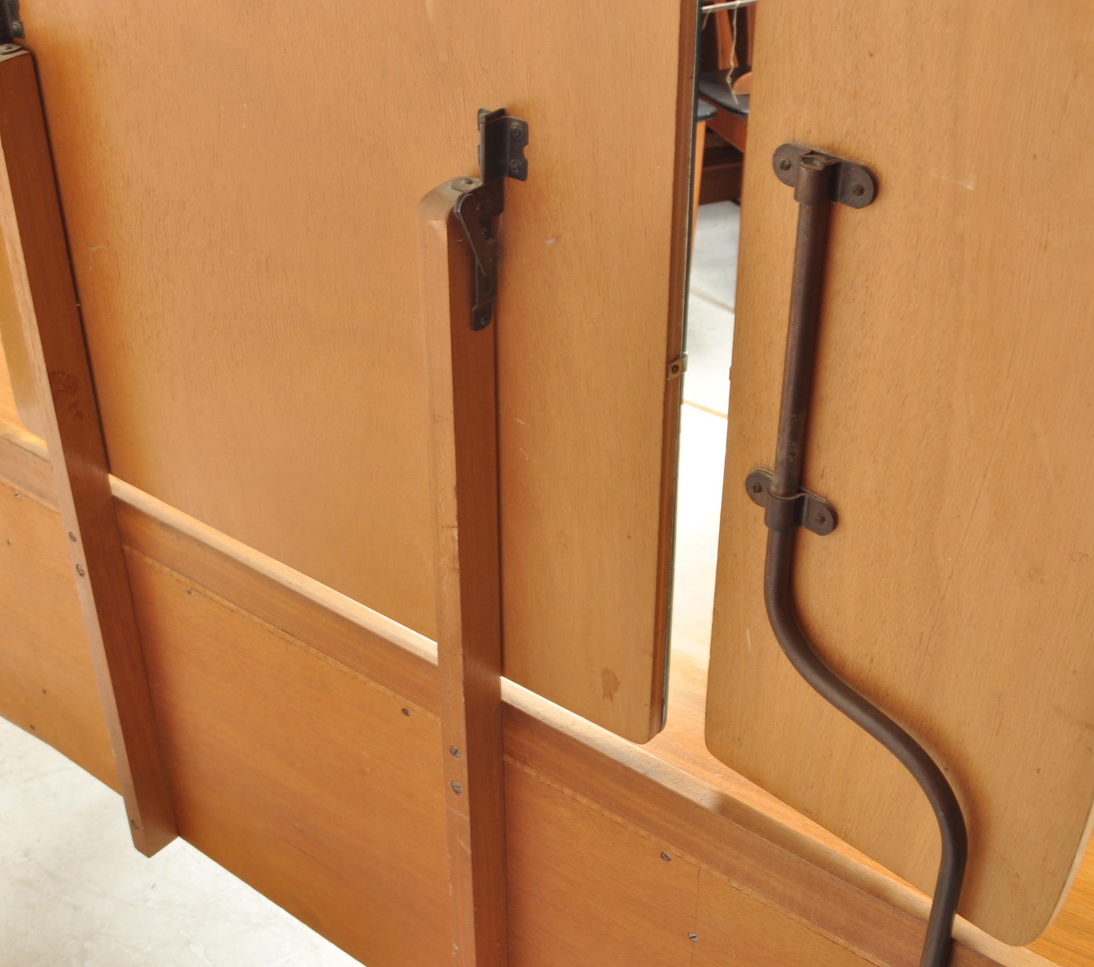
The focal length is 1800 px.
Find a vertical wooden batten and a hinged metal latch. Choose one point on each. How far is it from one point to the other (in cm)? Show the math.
Vertical wooden batten: pixel (467, 585), depth ≈ 121.0 cm
Hinged metal latch: pixel (489, 200), depth ≈ 109.6 cm
Gap in the image plane ≈ 24.1 cm
Depth gap = 121.0 - 109.6 = 11.4 cm
Distance = √(gap in the image plane² + depth gap²) = √(24.1² + 11.4²) = 26.7 cm
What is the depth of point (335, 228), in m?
1.201
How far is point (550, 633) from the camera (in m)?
1.237
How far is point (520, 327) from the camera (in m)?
1.142
